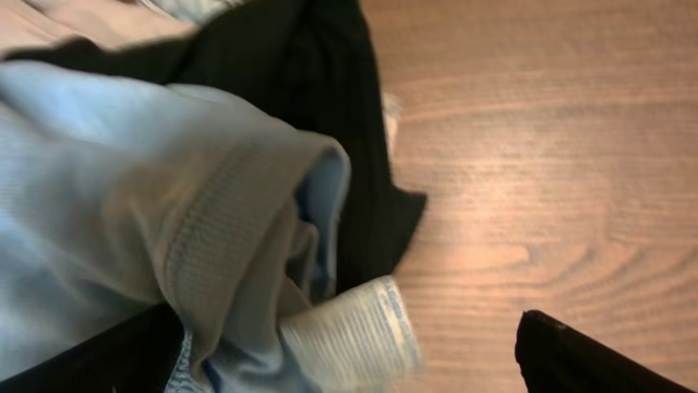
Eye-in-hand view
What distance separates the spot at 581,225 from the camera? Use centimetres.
22.3 centimetres

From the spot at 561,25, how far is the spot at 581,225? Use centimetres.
12.5 centimetres

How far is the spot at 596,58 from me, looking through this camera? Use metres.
0.216 metres

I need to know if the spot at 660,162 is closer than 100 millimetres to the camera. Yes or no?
no

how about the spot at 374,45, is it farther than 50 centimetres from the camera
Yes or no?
no

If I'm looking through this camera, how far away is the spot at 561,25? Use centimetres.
21.8 centimetres

